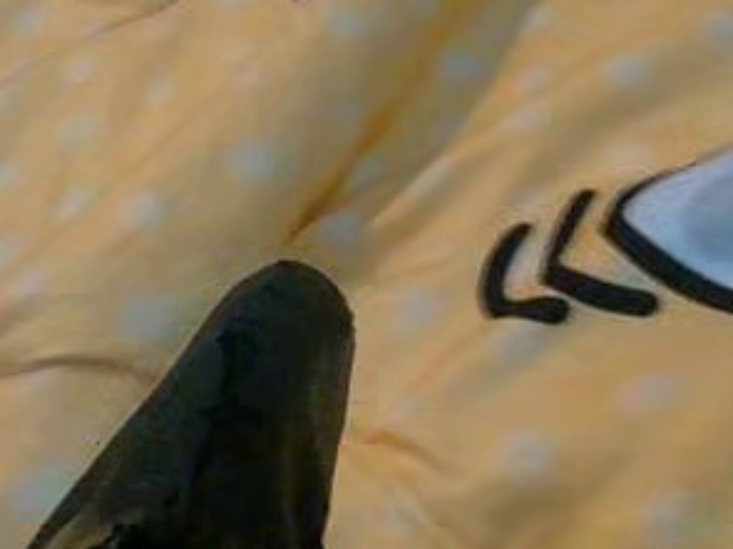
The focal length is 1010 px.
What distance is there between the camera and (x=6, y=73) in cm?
32.1

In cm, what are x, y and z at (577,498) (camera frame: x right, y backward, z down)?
(3.9, -18.3, 4.1)

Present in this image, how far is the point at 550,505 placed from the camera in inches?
7.25

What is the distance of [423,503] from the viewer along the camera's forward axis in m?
0.193

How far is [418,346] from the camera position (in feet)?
0.703

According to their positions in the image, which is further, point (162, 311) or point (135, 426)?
point (162, 311)

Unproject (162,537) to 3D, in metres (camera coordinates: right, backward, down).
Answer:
(-0.013, -0.067, 0.017)

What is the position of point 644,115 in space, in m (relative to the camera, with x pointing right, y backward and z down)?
(0.068, -0.234, -0.038)

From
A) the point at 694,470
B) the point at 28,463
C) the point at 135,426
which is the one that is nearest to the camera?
the point at 135,426

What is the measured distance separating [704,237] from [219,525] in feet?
0.519

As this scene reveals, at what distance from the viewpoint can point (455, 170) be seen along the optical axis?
0.244 meters

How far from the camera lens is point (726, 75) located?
234 millimetres

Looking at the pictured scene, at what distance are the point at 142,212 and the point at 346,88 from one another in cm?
6.2

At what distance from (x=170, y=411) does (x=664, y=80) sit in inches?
7.62

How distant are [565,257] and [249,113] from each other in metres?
0.100

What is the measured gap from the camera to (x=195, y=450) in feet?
0.237

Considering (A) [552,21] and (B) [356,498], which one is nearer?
(B) [356,498]

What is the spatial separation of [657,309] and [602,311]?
0.011m

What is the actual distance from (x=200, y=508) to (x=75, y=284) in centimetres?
19.4

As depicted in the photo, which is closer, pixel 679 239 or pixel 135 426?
pixel 135 426

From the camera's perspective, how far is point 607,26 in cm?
26.0

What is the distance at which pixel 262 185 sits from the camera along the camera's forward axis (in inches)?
10.20

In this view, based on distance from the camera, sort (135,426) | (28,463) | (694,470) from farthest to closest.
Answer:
1. (28,463)
2. (694,470)
3. (135,426)
